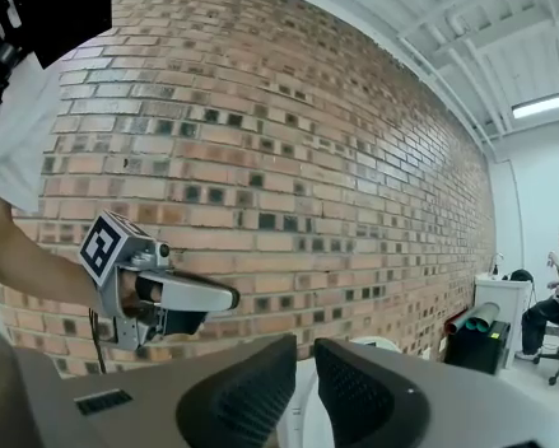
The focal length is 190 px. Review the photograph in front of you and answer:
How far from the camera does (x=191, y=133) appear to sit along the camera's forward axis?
518 mm

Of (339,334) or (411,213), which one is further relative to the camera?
(411,213)

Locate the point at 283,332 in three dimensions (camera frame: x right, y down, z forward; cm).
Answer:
(0.5, 33.7, 54.1)

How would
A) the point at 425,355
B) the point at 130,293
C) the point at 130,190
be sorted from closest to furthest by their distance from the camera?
1. the point at 130,293
2. the point at 130,190
3. the point at 425,355

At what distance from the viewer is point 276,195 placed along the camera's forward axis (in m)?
0.589

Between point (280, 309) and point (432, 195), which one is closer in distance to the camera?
point (280, 309)

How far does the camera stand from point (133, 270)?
0.175 meters

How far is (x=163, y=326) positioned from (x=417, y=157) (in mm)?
1296

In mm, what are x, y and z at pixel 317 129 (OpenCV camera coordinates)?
(135, -358, 677)

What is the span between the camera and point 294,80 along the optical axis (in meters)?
0.669

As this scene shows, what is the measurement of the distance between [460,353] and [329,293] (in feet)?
4.269

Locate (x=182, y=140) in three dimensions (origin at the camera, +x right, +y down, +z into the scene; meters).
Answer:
(-0.275, -0.236, 0.507)

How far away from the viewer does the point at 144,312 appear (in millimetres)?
196

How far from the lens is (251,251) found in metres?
0.543

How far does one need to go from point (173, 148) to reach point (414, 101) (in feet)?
4.853

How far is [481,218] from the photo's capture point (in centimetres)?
140.2

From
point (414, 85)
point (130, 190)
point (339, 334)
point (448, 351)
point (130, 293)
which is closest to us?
point (130, 293)

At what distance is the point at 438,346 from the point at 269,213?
1427mm

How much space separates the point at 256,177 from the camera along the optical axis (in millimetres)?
572

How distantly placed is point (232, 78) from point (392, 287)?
3.419ft

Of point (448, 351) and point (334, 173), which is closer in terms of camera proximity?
point (334, 173)

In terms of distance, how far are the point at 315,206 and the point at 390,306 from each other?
0.574 meters

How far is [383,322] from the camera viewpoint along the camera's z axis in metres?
0.698
